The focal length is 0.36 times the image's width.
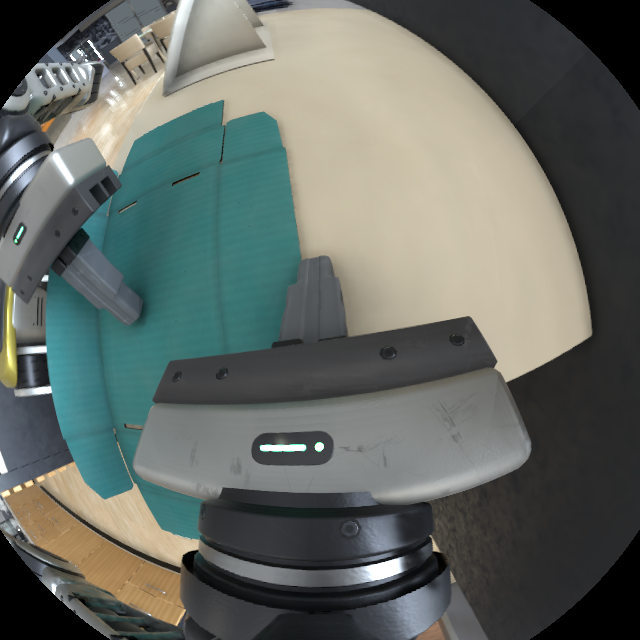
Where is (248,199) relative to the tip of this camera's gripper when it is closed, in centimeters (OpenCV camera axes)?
(-5.5, -6.3, 1.0)

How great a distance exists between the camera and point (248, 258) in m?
0.15

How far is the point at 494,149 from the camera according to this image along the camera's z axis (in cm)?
16.4

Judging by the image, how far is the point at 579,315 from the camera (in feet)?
0.48

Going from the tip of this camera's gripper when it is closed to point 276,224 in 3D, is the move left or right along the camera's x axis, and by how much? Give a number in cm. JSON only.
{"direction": "left", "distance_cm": 3.0}

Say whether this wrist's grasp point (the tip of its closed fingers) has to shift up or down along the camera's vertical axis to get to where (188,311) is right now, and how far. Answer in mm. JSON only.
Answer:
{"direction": "down", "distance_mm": 26}

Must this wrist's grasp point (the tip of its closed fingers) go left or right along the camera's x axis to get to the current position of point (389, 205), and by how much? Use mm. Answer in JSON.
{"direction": "right", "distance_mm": 56}

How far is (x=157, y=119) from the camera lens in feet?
0.59

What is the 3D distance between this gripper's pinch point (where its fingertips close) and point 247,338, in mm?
66

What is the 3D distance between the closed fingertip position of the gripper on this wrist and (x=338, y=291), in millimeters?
46

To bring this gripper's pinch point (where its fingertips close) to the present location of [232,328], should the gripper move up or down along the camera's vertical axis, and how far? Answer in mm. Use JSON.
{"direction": "down", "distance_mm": 39}

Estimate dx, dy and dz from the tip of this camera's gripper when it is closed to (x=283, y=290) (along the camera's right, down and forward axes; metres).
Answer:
(-0.023, 0.013, 0.004)

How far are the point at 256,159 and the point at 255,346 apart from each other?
159 mm

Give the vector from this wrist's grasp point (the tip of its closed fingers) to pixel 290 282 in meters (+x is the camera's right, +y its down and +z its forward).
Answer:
(-0.018, 0.007, 0.004)

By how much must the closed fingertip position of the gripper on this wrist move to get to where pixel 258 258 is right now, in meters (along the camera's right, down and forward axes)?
(-0.042, -0.011, 0.006)

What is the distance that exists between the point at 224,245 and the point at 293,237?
2.09 inches

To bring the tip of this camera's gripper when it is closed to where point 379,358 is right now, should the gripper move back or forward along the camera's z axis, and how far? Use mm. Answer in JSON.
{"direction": "back", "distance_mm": 90}

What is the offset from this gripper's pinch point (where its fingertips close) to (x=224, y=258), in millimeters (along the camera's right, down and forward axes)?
(-69, -13, 7)

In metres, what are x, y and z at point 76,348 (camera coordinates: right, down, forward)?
(-0.231, 0.027, 0.129)

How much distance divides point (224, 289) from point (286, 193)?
0.09 metres
